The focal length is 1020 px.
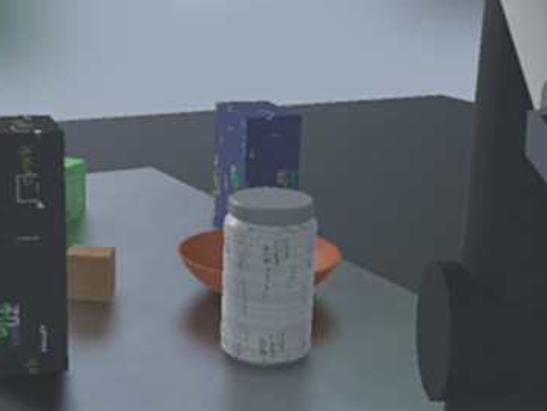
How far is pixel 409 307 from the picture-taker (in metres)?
1.034

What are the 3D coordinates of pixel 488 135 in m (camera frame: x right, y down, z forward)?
(0.108, -0.035, 0.522)

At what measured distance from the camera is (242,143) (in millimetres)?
1172

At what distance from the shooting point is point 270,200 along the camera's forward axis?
0.868 metres

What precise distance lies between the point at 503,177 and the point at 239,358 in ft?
1.362

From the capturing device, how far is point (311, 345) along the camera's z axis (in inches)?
36.50

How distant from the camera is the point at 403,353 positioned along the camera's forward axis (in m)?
0.920

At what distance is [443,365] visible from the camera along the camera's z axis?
0.534 metres

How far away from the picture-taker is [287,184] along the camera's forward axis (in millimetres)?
1197

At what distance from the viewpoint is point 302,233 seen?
85.3 cm

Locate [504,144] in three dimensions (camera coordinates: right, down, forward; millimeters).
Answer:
(115, -30, 515)

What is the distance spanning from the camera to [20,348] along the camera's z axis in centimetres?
83.1

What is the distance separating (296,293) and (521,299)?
35.4cm

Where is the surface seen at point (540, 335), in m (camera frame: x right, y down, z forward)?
(0.137, 0.066, 0.526)
